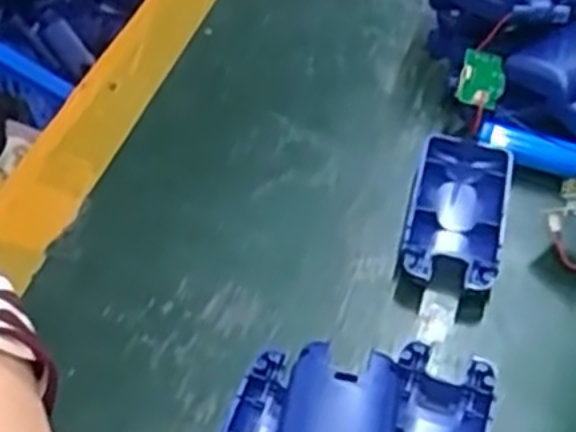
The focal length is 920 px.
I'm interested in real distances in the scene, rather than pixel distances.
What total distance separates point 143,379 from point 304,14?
267 mm

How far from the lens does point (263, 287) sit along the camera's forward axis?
0.421 meters

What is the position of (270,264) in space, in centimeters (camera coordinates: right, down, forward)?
(-0.8, 2.3, 43.0)

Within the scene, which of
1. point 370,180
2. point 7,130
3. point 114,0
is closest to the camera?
point 370,180

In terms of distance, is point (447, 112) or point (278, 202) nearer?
point (278, 202)

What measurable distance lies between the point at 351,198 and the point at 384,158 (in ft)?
0.106

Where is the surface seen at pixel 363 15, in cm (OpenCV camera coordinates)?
(4.7, -12.5, 57.2)

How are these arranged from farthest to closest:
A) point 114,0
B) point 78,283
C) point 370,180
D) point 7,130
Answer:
point 114,0
point 7,130
point 370,180
point 78,283

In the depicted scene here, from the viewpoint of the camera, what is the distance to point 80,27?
1.345 meters

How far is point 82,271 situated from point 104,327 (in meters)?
0.037

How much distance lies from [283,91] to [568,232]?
16.8 cm

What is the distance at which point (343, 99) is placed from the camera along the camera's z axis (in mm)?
511

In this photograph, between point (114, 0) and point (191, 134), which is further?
point (114, 0)

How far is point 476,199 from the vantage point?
1.545 ft

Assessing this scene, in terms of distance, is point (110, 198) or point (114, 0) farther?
point (114, 0)

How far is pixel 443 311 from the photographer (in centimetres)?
42.0

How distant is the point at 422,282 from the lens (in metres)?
0.426

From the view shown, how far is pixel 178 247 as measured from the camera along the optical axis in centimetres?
43.7

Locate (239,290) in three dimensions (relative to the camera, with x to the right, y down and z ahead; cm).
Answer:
(-2.2, 3.4, 42.0)

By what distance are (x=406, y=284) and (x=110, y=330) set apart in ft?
0.451

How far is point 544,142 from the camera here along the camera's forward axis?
1.539 ft

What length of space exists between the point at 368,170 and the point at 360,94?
5.9 centimetres

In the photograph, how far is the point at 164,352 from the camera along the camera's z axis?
1.292 ft
